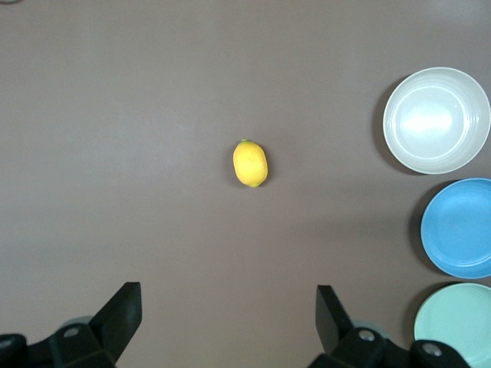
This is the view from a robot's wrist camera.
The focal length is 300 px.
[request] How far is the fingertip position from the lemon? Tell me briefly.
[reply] 0.391 m away.
